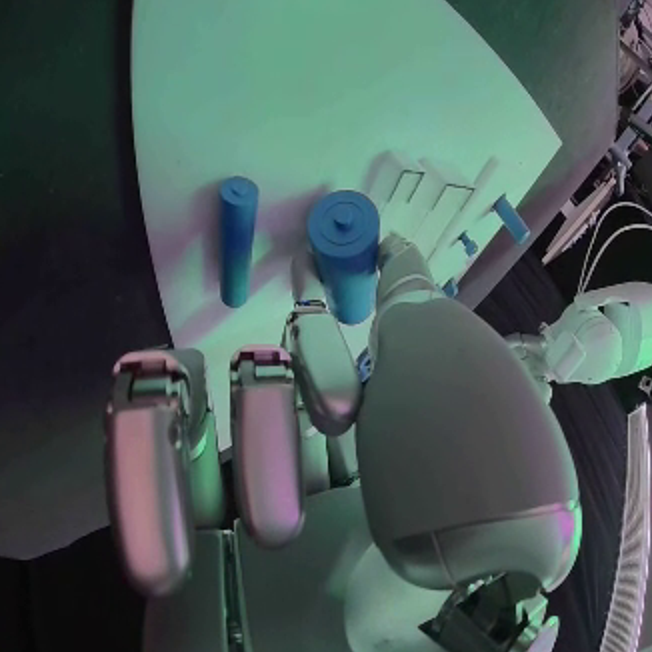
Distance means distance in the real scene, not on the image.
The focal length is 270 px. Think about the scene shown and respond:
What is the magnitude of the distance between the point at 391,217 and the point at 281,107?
3.31 inches

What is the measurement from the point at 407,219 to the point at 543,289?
7.549 ft

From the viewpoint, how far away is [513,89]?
12.3cm

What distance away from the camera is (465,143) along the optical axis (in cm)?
14.5

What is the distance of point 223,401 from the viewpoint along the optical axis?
0.23 metres

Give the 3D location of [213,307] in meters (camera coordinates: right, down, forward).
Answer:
(-0.063, -0.008, 0.144)

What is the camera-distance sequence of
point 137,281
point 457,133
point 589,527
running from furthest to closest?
point 589,527 → point 457,133 → point 137,281

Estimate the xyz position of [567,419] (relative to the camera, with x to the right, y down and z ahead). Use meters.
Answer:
(1.469, 0.475, 1.190)

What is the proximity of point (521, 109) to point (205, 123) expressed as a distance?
0.680ft

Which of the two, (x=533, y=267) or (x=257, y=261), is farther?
(x=533, y=267)

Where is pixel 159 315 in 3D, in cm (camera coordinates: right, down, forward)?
(-8.7, -0.5, 12.8)

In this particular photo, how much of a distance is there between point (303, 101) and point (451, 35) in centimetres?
7.4

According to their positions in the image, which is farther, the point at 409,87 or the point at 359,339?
the point at 359,339

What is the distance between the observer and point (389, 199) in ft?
0.45

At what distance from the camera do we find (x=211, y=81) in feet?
0.22

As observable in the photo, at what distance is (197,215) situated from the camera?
0.10 meters

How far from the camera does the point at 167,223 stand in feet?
0.31

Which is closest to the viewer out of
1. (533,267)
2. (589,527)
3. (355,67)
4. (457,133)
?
(355,67)

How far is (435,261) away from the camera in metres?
0.25

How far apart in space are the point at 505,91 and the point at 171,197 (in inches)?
7.52

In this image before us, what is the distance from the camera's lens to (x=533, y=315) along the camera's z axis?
1.51 metres

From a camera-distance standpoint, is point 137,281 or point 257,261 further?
point 257,261

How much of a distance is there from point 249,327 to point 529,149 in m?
0.28
